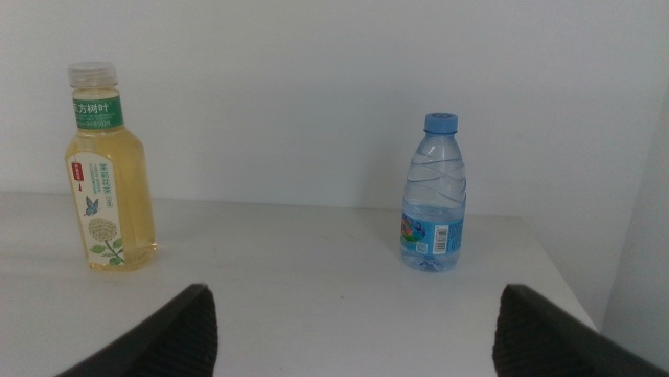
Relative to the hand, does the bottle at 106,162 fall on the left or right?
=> Left, judging by the image.
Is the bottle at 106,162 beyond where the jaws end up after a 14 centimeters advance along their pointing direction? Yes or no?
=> Yes
